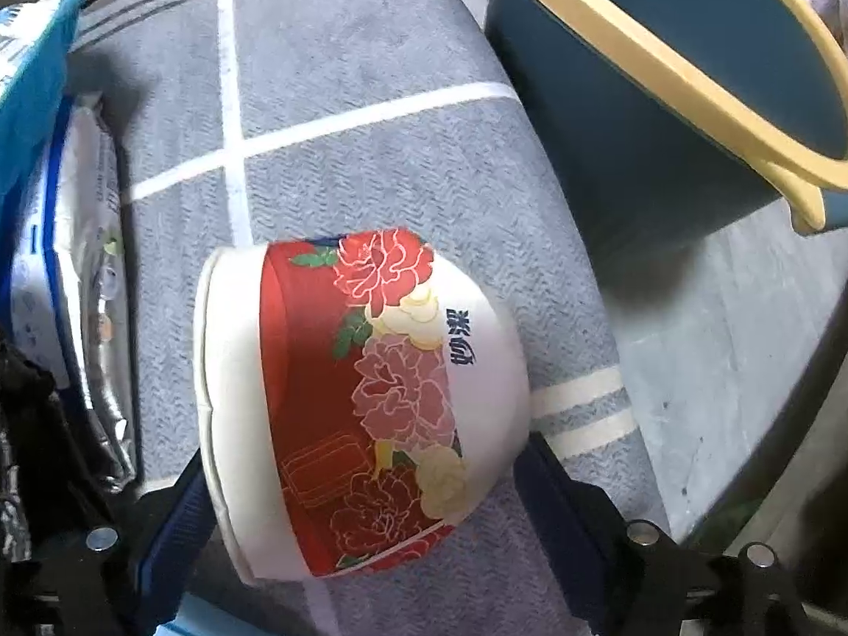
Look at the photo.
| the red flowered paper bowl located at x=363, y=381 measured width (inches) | 3 |
